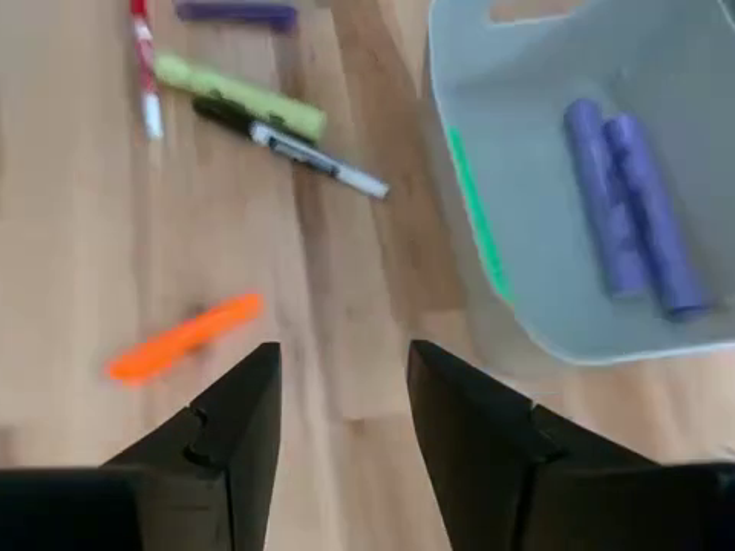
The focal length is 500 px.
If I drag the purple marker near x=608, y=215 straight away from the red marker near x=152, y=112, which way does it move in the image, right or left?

right

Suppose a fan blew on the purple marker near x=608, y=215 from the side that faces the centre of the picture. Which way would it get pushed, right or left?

right

